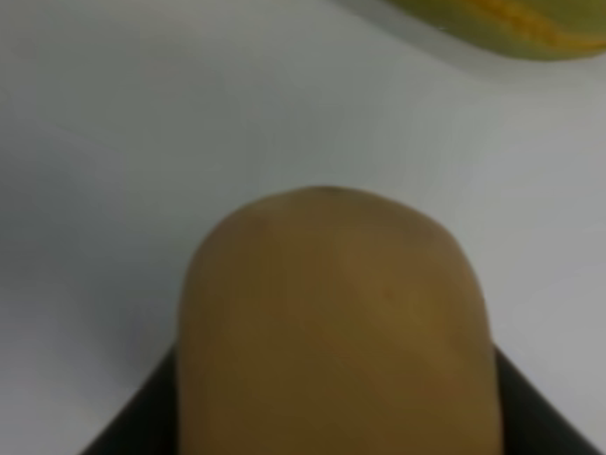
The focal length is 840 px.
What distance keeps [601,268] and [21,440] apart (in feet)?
0.480

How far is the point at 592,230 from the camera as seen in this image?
0.725 feet

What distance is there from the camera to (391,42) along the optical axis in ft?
0.696

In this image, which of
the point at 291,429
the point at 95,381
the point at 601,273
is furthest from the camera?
the point at 601,273

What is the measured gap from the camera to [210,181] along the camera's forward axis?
0.652 feet

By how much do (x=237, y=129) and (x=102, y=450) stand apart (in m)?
0.122

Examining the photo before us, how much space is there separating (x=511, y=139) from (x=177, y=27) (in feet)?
0.293

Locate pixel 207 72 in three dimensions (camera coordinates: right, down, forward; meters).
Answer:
(-0.023, -0.037, 0.201)

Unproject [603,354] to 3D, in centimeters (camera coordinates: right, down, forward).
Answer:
(7.7, 3.2, 21.8)

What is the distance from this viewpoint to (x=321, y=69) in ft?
0.681

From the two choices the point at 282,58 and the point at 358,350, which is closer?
the point at 358,350

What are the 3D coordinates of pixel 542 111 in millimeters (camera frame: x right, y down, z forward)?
(63, -30, 221)

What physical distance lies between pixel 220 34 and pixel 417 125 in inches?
2.13

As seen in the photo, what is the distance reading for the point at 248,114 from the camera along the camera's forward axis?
202 mm

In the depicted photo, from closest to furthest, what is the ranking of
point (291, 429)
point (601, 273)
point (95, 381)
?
1. point (291, 429)
2. point (95, 381)
3. point (601, 273)

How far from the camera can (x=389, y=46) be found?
21.2 cm

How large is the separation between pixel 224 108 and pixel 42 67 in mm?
42

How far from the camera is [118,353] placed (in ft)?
0.626

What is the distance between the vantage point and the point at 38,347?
0.613ft

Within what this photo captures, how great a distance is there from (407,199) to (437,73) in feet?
0.111

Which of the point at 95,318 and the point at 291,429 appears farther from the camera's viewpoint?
the point at 95,318

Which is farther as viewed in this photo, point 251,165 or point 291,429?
point 251,165

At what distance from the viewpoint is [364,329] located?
90 mm
